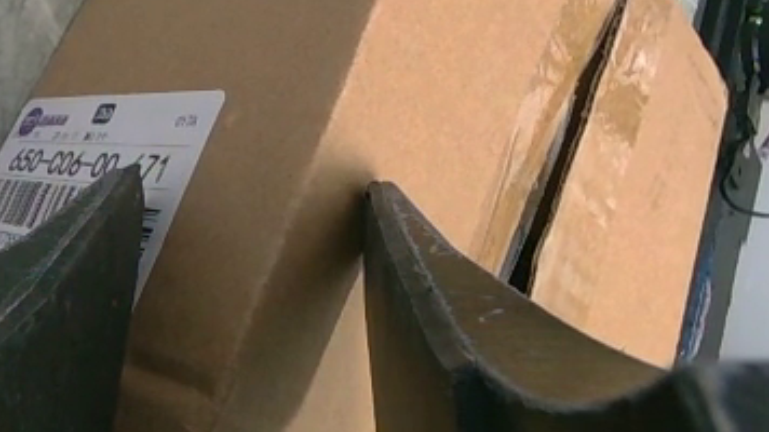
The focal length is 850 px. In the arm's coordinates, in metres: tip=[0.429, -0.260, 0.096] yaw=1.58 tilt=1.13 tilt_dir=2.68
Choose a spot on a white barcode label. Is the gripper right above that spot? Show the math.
White barcode label: pixel (65, 143)
Where the gripper would land: (248, 196)
Gap right in the image ≈ -0.004 m
Gap up in the image ≈ 0.009 m
Image right, in the arm's axes = (cos(yaw), sin(yaw)) = (cos(1.58), sin(1.58)) = (-0.009, 1.000)
Image up, in the arm's axes = (-sin(yaw), cos(yaw)) = (-1.000, -0.009)
Move = gap right × image right + gap up × image up = -0.004 × (-0.009, 1.000) + 0.009 × (-1.000, -0.009) = (-0.009, -0.004) m
New position = tip + move = (0.429, -0.260) + (-0.009, -0.004) = (0.420, -0.264) m
Distance to move = √((-0.009)² + (-0.004)²) = 0.010 m
Lined up (within 0.02 m)? 0.010 < 0.02, so yes
